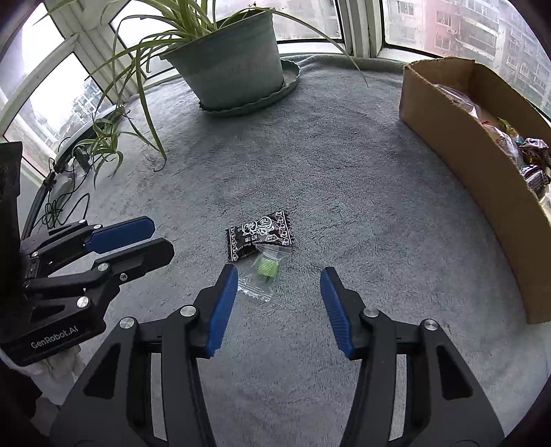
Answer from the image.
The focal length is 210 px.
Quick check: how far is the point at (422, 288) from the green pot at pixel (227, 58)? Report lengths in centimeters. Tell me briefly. Somewhere around 26 centimetres.
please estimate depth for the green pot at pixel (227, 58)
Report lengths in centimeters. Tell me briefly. The depth is 17 centimetres.
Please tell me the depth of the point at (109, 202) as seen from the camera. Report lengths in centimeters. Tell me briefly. 25 centimetres from the camera.
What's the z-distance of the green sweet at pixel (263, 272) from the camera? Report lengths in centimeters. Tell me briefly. I'd estimate 13 centimetres.
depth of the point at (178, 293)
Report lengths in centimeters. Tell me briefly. It's roughly 15 centimetres from the lens.
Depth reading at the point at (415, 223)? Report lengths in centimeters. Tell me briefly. Around 13 centimetres.
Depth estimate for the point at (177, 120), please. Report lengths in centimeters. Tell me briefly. I'd estimate 29 centimetres.
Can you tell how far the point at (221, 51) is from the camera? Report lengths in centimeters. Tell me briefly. That's 16 centimetres.
